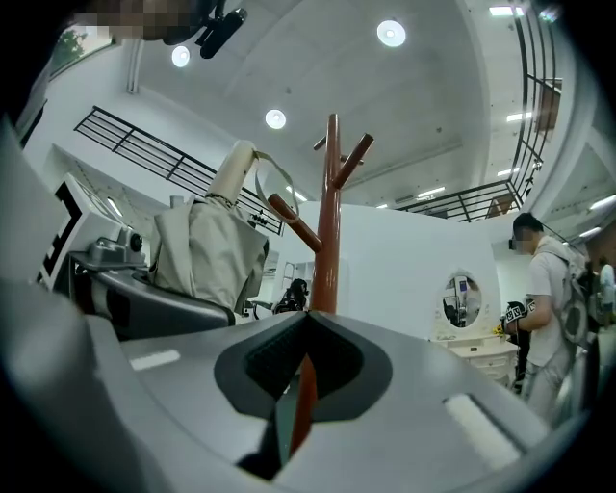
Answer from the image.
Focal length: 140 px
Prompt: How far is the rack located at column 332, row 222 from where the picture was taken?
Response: ~19.8 cm

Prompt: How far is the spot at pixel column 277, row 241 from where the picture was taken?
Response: ~361.8 cm

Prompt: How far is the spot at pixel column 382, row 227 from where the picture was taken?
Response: ~197.7 cm

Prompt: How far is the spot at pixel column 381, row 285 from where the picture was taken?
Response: ~171.9 cm

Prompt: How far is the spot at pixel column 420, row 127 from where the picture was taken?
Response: ~295.6 cm

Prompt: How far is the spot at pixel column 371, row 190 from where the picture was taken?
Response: ~548.8 cm

